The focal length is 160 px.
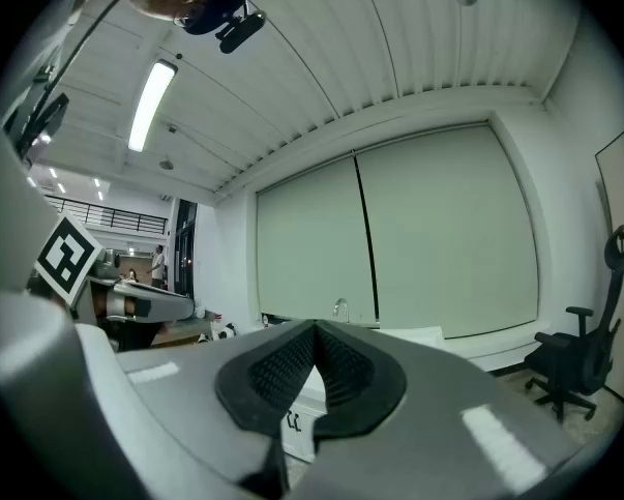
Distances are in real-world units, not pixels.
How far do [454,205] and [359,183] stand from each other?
985 millimetres

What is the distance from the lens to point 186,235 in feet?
12.601

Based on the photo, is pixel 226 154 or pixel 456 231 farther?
pixel 226 154

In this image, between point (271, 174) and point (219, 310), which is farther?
point (219, 310)

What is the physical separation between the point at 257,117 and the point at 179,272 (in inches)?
187.87

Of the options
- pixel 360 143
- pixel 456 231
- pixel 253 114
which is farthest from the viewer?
pixel 360 143

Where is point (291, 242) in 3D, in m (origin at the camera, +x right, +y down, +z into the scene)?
(-0.265, -0.093, 1.982)

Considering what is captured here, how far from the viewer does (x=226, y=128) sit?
1.373 metres

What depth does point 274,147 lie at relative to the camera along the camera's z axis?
1.845m

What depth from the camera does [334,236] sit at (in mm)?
1676

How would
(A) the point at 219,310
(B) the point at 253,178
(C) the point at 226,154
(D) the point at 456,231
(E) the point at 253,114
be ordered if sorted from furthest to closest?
(A) the point at 219,310 > (B) the point at 253,178 > (C) the point at 226,154 > (E) the point at 253,114 > (D) the point at 456,231

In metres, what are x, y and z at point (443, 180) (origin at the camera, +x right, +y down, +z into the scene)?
(1.257, -0.664, 1.137)

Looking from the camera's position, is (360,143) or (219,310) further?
(219,310)

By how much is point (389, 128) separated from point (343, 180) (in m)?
0.788

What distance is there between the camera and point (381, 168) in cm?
146.6

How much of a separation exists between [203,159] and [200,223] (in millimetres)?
1829

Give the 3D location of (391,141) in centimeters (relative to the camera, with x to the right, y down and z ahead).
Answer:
(88.1, -121.6, 139.9)

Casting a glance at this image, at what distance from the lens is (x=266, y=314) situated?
210.9 centimetres

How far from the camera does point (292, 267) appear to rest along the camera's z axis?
1937mm

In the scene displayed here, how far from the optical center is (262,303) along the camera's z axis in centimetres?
216.8

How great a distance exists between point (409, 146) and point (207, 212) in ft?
12.205

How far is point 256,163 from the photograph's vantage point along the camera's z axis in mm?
2101

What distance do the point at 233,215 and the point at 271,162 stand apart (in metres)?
1.124
